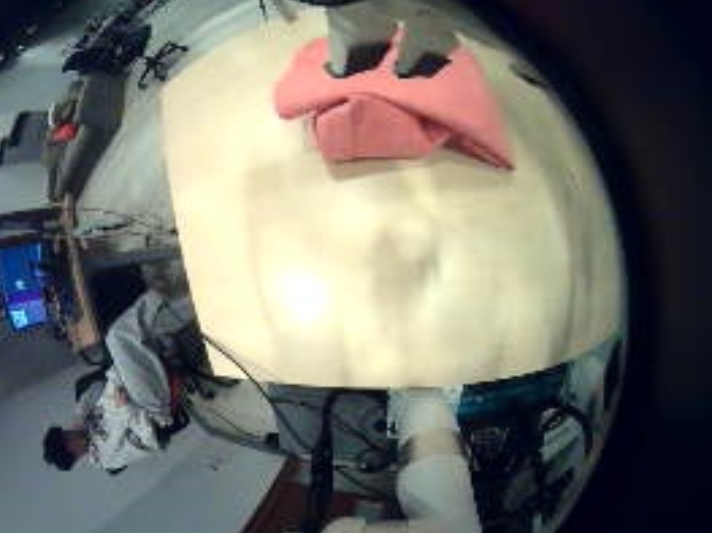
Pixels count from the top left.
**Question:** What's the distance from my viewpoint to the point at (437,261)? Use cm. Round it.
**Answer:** Its depth is about 29cm.

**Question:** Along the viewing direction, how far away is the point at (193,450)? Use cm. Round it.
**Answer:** Estimated at 85cm.

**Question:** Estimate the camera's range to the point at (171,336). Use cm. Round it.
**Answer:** About 67cm.

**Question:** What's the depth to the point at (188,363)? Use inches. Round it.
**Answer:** Depth: 37in.

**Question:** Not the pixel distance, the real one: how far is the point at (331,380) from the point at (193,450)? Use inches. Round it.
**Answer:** They're about 75in apart.

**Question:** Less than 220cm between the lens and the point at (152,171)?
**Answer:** Yes

